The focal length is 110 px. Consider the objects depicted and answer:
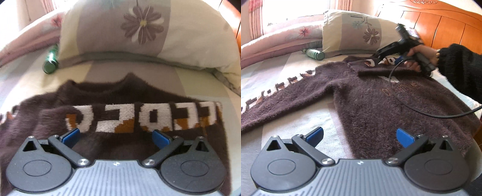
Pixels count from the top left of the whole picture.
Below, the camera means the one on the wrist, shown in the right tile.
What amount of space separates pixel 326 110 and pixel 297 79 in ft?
0.603

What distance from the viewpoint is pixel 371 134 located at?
20.1 cm

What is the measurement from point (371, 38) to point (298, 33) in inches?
19.70

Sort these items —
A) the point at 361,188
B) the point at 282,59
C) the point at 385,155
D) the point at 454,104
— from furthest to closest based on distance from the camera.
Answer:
1. the point at 282,59
2. the point at 454,104
3. the point at 385,155
4. the point at 361,188

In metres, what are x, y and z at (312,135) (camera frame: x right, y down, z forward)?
(-0.050, 0.036, 0.106)

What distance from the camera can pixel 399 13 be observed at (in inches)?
39.45

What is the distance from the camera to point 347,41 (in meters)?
0.544

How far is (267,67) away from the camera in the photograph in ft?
1.558

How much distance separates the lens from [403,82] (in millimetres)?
362

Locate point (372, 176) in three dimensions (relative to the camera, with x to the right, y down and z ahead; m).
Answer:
(0.007, 0.039, 0.047)

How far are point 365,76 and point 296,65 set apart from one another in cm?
36.9

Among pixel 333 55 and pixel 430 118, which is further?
pixel 333 55

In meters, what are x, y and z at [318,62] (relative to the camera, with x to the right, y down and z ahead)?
(-0.203, -0.188, 0.497)

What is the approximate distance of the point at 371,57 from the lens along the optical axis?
504 millimetres

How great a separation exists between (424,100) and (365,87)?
18.4 cm

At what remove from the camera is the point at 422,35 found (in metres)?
0.823

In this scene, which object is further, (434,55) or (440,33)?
(440,33)

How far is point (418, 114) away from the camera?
9.84 inches

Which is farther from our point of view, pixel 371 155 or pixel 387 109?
pixel 387 109

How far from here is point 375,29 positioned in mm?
566

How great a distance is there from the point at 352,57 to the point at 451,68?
395 mm

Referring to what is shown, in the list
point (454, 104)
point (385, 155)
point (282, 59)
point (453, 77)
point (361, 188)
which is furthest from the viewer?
point (282, 59)

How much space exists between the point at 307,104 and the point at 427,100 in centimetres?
34.6
